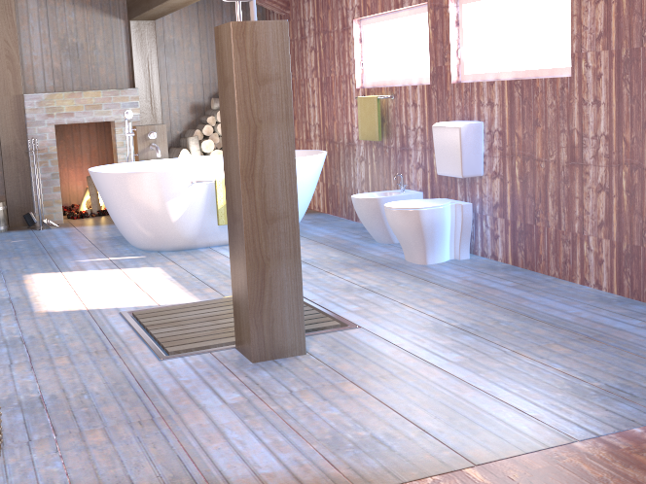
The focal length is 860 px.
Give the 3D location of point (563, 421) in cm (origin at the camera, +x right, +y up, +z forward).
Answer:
(82, -61, 303)

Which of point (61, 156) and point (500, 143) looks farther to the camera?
point (61, 156)

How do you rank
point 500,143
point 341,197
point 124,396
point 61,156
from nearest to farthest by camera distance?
point 124,396, point 500,143, point 341,197, point 61,156

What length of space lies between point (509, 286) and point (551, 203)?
559 mm

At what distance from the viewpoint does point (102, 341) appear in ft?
13.9

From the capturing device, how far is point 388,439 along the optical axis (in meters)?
2.93

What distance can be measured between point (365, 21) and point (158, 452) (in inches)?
200

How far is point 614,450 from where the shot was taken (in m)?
2.79

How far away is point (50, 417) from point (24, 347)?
1052mm

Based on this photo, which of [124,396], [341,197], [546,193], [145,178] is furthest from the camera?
[341,197]

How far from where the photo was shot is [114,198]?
6.45m

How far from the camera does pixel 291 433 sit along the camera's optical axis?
3.01m

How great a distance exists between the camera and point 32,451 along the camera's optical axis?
2.95m

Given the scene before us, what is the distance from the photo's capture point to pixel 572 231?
497 cm

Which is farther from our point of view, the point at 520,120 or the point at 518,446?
the point at 520,120

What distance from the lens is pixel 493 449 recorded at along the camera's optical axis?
2827 millimetres

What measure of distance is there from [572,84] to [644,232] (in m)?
0.93

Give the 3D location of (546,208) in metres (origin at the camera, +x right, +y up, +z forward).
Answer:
(1.31, 0.20, 5.16)

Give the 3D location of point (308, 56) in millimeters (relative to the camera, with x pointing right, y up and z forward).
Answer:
(-137, 1787, 8261)

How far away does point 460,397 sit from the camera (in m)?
3.29

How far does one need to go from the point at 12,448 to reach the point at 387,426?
4.30 ft

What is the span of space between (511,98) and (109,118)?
15.1 feet

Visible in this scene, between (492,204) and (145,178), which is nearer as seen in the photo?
(492,204)
